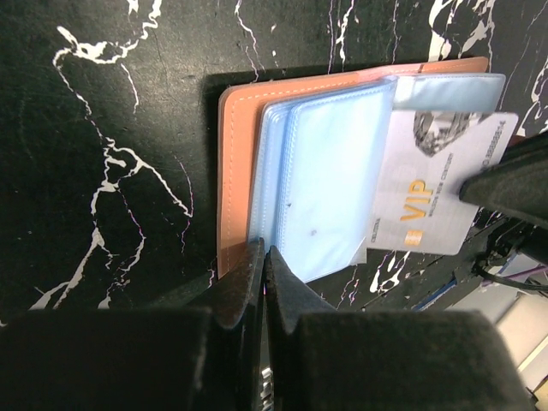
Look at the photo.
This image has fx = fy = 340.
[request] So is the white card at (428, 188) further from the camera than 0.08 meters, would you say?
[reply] yes
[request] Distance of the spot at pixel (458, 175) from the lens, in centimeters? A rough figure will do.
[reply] About 16 centimeters.
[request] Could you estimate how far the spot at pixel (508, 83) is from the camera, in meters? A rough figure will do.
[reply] Somewhere near 0.21 meters.
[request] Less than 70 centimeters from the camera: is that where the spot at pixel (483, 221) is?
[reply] yes
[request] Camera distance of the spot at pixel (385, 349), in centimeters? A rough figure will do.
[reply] 3 centimeters from the camera.
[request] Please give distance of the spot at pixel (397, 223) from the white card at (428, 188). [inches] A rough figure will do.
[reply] Best guess: 1 inch.
